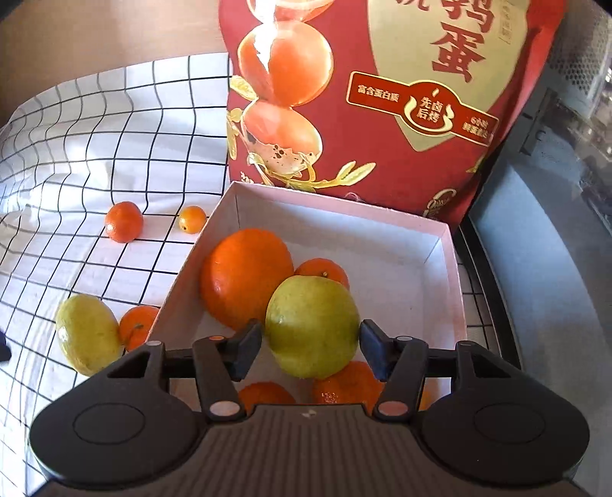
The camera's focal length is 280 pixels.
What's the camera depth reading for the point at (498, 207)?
About 24.1 cm from the camera.
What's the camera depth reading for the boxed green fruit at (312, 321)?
About 13.3 cm from the camera.
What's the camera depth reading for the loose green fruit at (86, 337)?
About 15.4 cm from the camera.
